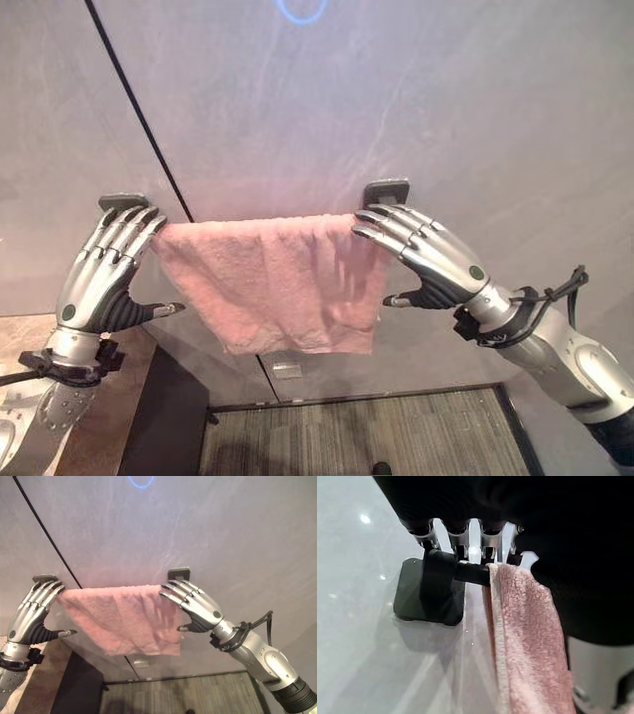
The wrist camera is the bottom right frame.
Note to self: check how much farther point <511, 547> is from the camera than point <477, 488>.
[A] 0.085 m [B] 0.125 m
A
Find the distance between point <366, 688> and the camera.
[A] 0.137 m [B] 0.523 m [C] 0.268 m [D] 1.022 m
A
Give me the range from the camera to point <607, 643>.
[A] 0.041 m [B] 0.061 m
B
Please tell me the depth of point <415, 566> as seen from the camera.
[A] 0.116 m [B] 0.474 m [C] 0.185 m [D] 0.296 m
C
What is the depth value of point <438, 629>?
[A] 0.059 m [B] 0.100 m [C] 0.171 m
C
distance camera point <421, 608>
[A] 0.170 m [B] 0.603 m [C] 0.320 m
A
